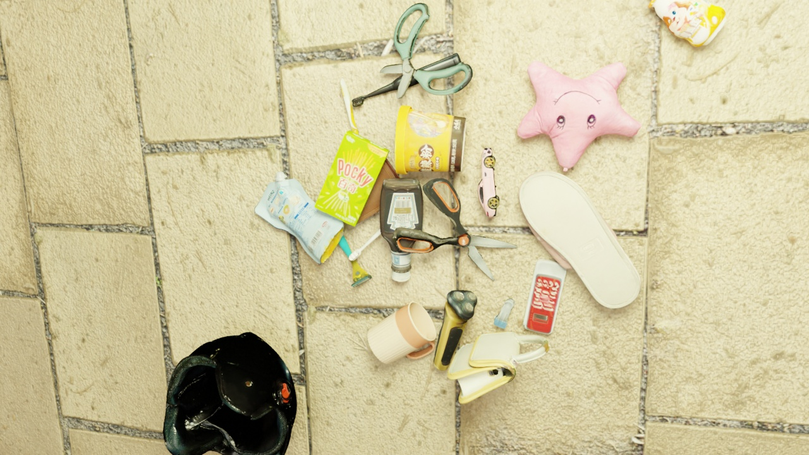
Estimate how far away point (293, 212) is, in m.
1.111
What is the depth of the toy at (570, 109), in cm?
94.6
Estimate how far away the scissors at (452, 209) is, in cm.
103.5
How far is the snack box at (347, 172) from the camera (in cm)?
105.3
